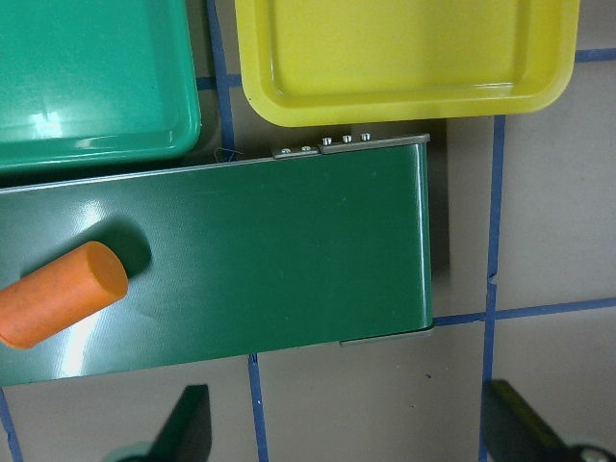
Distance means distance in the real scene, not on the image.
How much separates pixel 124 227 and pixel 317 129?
0.173 metres

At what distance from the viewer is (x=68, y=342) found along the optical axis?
0.346 metres

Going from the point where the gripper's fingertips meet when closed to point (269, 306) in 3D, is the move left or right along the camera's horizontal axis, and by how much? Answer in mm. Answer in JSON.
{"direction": "left", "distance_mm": 44}

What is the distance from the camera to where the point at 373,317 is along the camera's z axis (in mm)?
357

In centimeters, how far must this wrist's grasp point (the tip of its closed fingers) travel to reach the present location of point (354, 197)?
19.0

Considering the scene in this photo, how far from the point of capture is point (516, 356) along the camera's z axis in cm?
46.1

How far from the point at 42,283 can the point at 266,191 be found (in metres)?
0.167

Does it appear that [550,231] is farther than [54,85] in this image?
Yes

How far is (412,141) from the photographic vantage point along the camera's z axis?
32.3 centimetres

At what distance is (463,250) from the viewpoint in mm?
423

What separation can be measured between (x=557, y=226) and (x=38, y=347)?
46.3cm

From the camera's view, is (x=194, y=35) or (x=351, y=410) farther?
(x=351, y=410)

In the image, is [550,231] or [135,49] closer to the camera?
[135,49]

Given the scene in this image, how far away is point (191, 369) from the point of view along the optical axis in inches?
17.09

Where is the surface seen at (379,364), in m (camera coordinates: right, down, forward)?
(0.070, 0.134, 0.449)

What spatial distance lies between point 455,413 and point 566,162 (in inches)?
10.89

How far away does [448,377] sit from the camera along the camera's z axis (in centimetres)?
46.1

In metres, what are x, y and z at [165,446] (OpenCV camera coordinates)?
(-0.036, 0.053, 0.111)

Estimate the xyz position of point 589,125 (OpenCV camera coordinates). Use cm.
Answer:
(25.1, -9.5, 40.0)

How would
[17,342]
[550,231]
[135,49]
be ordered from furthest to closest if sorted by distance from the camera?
1. [550,231]
2. [135,49]
3. [17,342]

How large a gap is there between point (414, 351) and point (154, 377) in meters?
0.256

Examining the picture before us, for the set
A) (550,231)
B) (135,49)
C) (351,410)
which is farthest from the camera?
(351,410)

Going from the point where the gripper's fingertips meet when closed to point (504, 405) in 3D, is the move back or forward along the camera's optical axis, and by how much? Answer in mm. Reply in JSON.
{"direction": "back", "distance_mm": 32}

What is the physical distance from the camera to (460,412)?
475mm

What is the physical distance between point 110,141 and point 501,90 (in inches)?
12.75

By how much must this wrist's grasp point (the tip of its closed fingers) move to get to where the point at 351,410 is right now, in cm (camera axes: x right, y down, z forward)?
(3.1, 12.8, 30.2)

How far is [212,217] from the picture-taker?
327 millimetres
